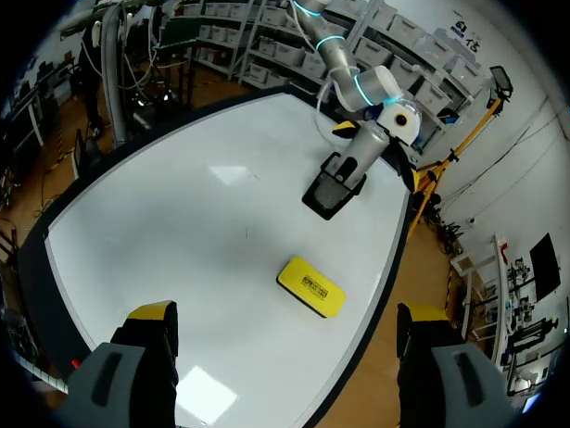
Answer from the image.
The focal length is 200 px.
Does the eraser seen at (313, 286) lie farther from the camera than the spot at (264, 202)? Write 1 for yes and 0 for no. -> 0
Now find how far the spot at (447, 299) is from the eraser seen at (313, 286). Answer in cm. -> roughly 218.9 cm
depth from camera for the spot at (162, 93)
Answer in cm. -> roughly 155.1 cm
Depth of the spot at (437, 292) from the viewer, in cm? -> roughly 142.0 cm
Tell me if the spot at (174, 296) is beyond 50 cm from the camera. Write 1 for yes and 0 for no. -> 0
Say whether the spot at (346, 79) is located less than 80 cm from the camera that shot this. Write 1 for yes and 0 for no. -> 1
